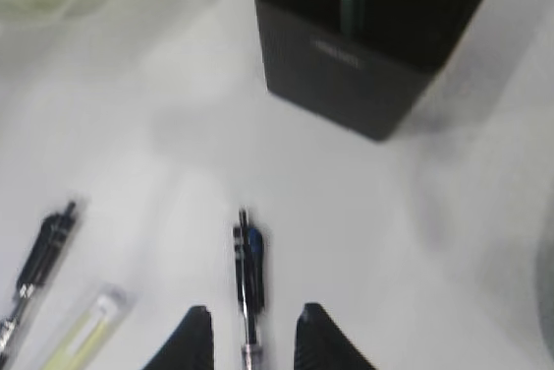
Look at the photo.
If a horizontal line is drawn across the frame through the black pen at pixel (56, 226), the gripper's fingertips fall below it.
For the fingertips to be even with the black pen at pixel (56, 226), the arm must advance 14.2cm.
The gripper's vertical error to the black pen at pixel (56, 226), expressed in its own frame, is 4.1cm down.
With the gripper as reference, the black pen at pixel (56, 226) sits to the left.
